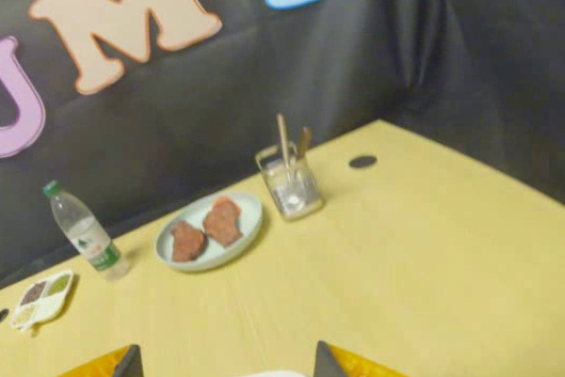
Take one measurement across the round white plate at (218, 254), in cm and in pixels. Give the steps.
Actual span ≈ 21.2 cm
Opposite edges: (158, 258), (261, 206)
Apparent span = √((261 − 158)² + (258 − 206)²) = 115 px
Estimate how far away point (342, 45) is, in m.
0.692
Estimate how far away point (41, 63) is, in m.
0.682
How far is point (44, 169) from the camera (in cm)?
82.1
